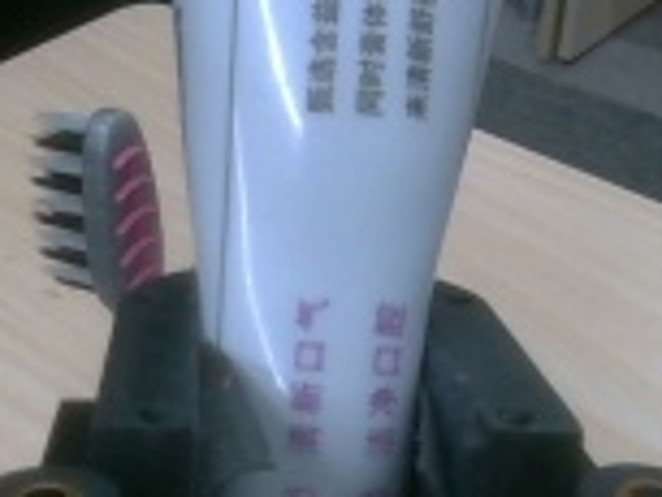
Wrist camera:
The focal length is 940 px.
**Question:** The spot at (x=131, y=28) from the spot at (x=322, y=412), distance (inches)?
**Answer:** 19.7 in.

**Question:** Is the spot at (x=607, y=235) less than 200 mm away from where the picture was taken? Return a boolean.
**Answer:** False

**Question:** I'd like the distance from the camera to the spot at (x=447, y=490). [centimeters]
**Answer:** 7.8 cm.

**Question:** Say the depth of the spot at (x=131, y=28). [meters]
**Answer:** 0.541 m.

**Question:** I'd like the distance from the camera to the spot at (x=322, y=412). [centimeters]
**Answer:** 7.6 cm.

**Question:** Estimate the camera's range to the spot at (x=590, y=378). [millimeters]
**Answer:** 334 mm.

